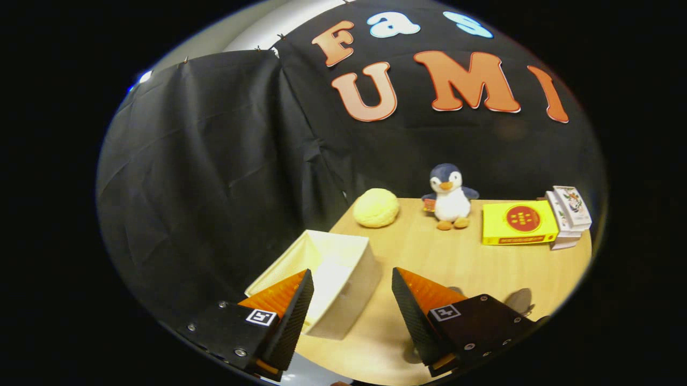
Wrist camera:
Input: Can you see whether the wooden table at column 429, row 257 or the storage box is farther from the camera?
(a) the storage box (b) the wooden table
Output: (b) the wooden table
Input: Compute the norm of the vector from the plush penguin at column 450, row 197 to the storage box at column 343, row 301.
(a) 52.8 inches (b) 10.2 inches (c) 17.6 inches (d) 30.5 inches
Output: (c) 17.6 inches
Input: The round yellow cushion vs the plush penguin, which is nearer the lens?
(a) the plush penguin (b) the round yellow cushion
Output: (a) the plush penguin
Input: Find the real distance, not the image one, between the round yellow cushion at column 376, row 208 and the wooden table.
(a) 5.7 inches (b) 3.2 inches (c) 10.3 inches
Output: (c) 10.3 inches
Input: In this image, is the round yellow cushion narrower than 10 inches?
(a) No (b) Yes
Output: (b) Yes
